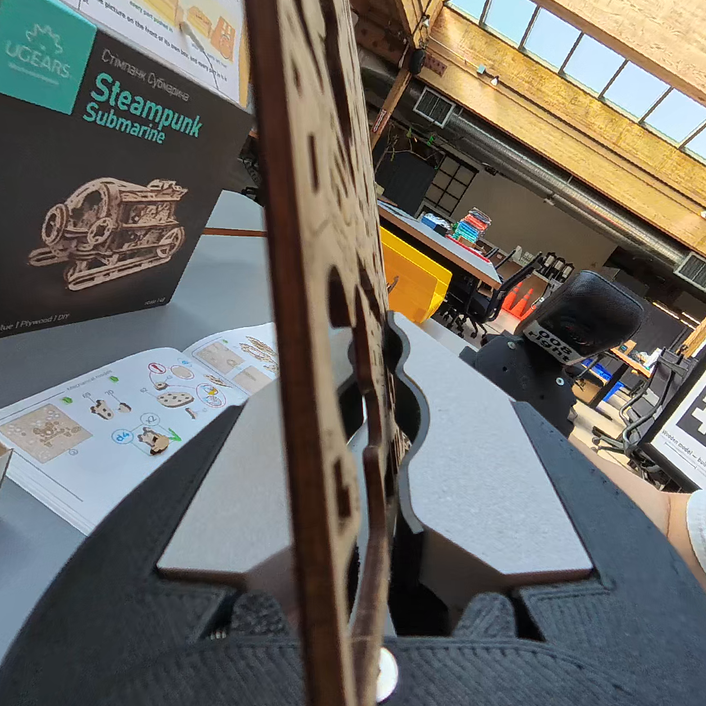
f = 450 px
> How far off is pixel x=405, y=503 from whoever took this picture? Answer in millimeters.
about 73 millimeters
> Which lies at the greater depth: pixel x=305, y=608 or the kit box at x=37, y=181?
the kit box at x=37, y=181
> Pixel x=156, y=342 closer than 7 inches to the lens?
no
